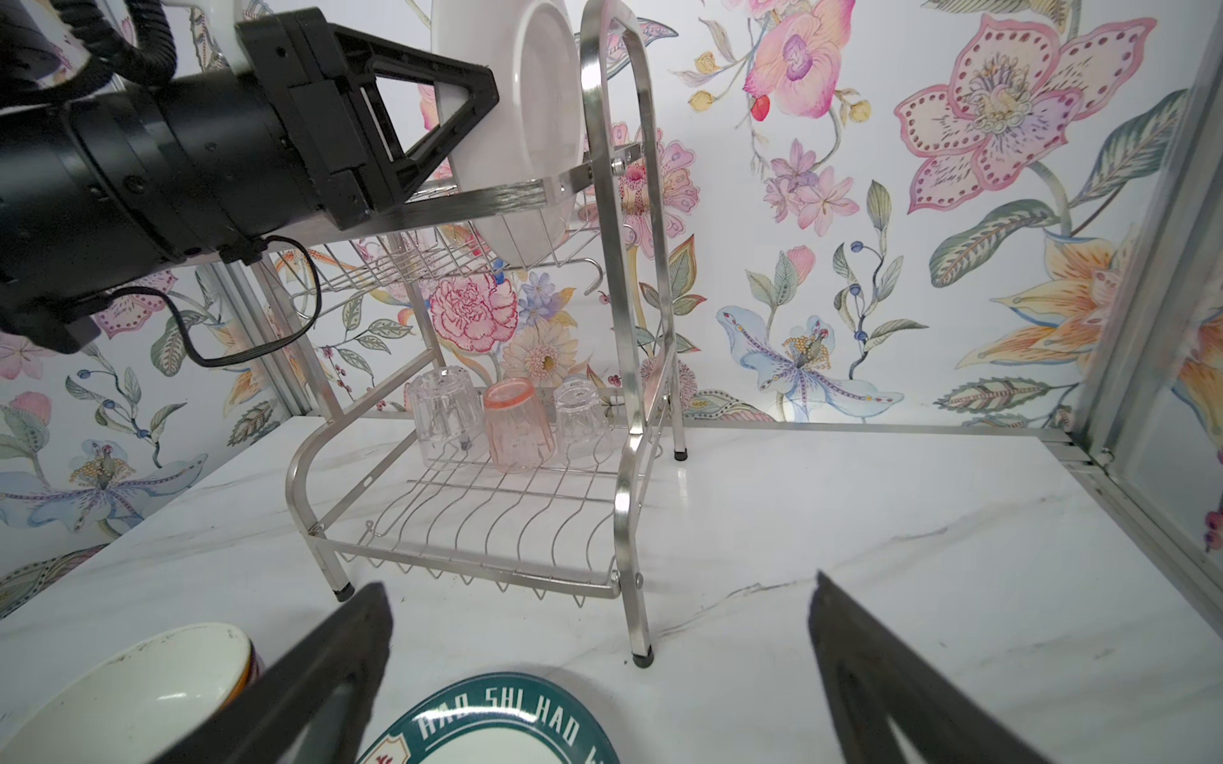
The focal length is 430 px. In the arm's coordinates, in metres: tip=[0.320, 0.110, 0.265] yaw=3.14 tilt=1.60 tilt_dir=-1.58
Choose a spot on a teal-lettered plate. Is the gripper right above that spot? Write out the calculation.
Teal-lettered plate: at (503, 717)
Spot straight below the gripper: below the image
Error right in the image ≈ -0.100 m
Error up in the image ≈ 0.108 m
Image right, in the arm's axes = (cos(yaw), sin(yaw)) = (cos(3.14), sin(3.14)) = (-1.000, 0.002)
Image up, in the arm's axes = (-sin(yaw), cos(yaw)) = (-0.002, -1.000)
Move = error right × image right + error up × image up = -0.100 × (-1.000, 0.002) + 0.108 × (-0.002, -1.000) = (0.100, -0.108) m
Target = tip + move = (0.320, 0.110) + (0.100, -0.108) = (0.420, 0.002) m
Distance to move = √(0.100² + (-0.108)²) = 0.147 m
Lined up (within 0.02 m)? 0.147 ≥ 0.02, so no
